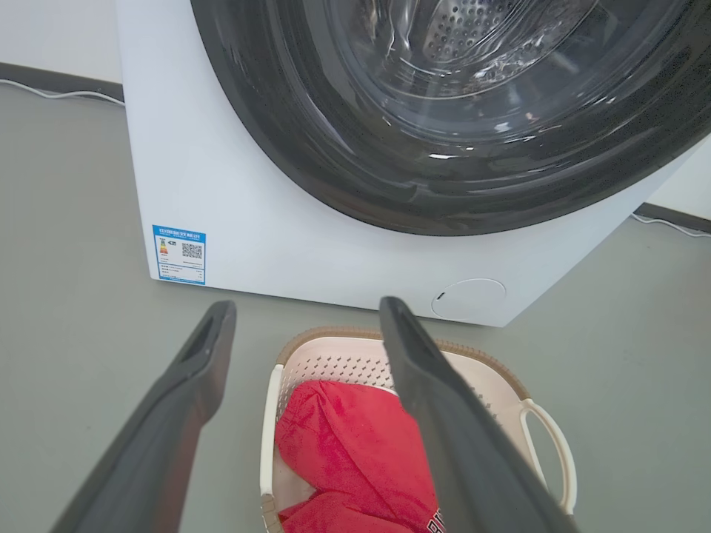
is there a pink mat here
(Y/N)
N
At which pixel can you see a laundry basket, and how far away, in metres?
x=337, y=363, 0.43 meters
